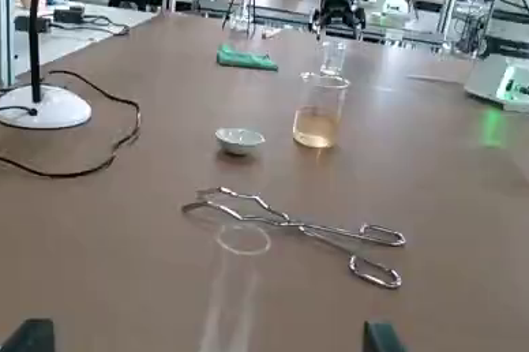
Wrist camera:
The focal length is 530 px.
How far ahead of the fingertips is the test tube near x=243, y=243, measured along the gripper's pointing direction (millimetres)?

81 mm.

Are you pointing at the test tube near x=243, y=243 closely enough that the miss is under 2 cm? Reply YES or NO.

YES.

